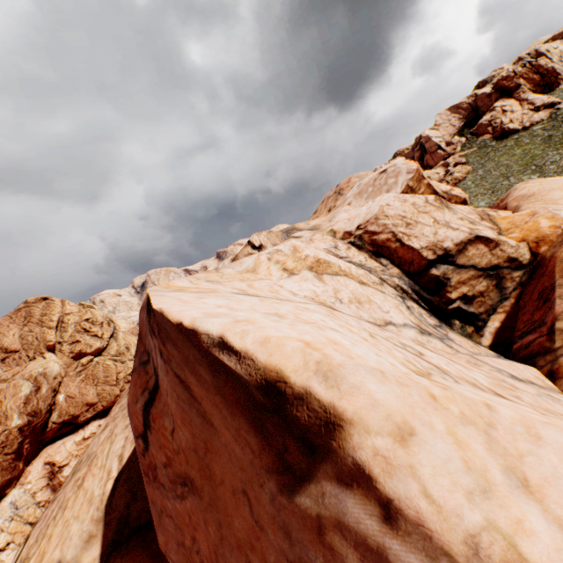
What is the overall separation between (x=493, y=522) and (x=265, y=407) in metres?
2.02

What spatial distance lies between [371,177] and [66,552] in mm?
25048

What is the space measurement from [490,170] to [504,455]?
73.6 m

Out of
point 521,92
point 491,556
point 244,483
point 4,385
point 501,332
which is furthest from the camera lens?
point 521,92

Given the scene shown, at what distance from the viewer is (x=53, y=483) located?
4391 cm

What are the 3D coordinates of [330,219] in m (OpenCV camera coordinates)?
(3.83, -4.87, 22.09)

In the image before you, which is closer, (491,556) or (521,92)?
(491,556)

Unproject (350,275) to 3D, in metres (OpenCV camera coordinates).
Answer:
(2.78, -0.23, 11.33)

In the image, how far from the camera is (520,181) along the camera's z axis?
169 feet

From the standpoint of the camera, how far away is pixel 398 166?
19.1m

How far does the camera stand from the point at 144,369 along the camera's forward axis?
5992mm

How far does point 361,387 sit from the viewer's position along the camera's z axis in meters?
2.80

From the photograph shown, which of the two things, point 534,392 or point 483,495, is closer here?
point 483,495

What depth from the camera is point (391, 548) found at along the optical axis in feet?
7.38

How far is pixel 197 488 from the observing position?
413cm

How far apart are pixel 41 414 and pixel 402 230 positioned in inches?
2291

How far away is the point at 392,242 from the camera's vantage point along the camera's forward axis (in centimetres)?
1448

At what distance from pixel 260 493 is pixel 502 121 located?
87860mm

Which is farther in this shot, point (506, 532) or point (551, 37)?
point (551, 37)

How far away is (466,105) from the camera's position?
242ft

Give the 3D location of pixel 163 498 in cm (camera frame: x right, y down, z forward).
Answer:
(-237, 435, 565)

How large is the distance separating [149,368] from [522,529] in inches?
231

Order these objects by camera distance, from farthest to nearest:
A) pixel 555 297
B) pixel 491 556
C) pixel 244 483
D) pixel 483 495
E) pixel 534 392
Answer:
pixel 555 297 > pixel 534 392 > pixel 244 483 > pixel 483 495 > pixel 491 556
